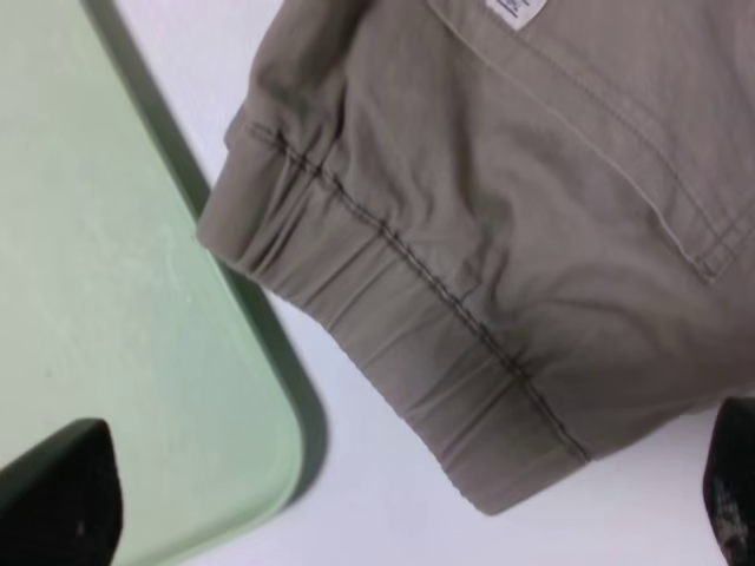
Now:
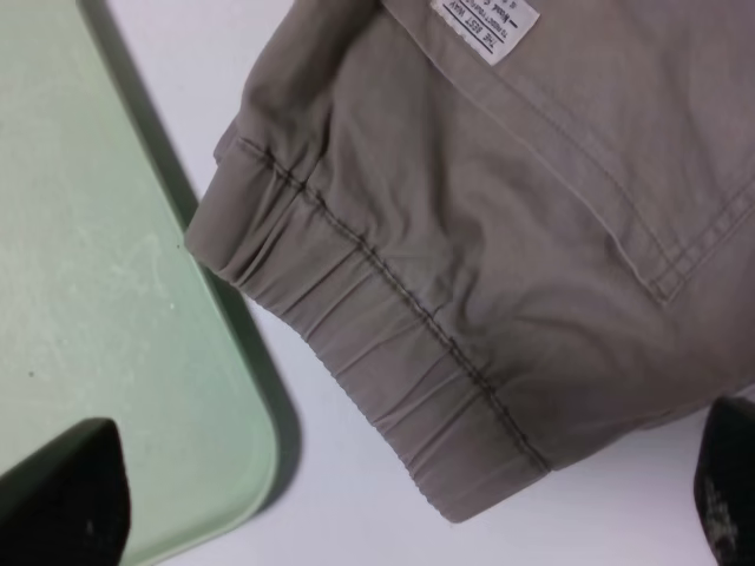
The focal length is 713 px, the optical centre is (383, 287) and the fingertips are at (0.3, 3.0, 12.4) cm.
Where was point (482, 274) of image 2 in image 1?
[513, 256]
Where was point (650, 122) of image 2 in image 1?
[693, 84]
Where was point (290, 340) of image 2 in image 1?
[313, 331]
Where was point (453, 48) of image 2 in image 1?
[474, 14]
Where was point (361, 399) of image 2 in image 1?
[388, 390]
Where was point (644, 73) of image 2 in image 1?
[685, 31]
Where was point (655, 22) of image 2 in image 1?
out of view
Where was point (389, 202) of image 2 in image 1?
[411, 183]
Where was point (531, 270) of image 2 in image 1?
[566, 250]
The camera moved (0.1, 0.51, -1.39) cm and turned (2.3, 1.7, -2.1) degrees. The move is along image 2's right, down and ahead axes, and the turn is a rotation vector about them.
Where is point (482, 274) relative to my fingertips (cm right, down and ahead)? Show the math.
Same point in image 1: (513, 256)
Lens distortion: small
Without the rotation = (513, 256) rotated by (-2.3, -1.7, 2.1) degrees = (492, 289)
Disparity in y = 289 - 274 = 15 px
Pixels from centre = 289 - 287 = 2 px
Depth = (focal length * move down - pixels from centre * move ahead) / disparity = (713 * 0.51 - 2 * (-1.39)) / 15 = (363.63 - (-2.78)) / 15 = 366.41 / 15 = 24.4 cm
Right of the camera = (x - centre x) * depth / focal length = (482 - 383) * 24.4 / 713 = 3.4 cm
Down from the camera = (y - centre y) * depth / focal length = (274 - 287) * 24.4 / 713 = -0.4 cm
Offset = (right, down, depth) - fingertips = (3.4, -0.4, 24.4) - (0.3, 3.0, 12.4) = (3.1, -3.4, 12.0) cm
Between the fingers? no
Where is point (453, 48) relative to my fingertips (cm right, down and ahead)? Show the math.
Same point in image 1: (474, 14)
Lens distortion: small
Without the rotation = (474, 14) rotated by (-2.3, -1.7, 2.1) degrees = (461, 50)
Disparity in x = 461 - 453 = 8 px, too small to triangulate
Estimated depth ≈ 25.6 cm
Right of the camera = (x - centre x) * depth / focal length = (453 - 383) * 25.6 / 713 = 2.5 cm
Down from the camera = (y - centre y) * depth / focal length = (48 - 287) * 25.6 / 713 = -8.6 cm
Offset = (right, down, depth) - fingertips = (2.5, -8.6, 25.6) - (0.3, 3.0, 12.4) = (2.2, -11.6, 13.2) cm
Between the fingers? no
